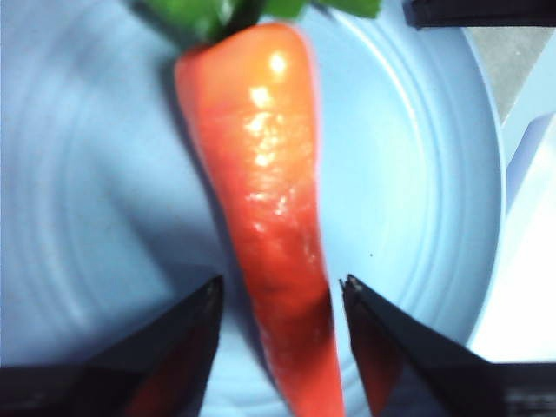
Prompt: As the gripper's camera sees it, which way, up or down, to aim at the stubby red-orange toy carrot?
Response: In the gripper's camera frame, the direction toward the stubby red-orange toy carrot is up.

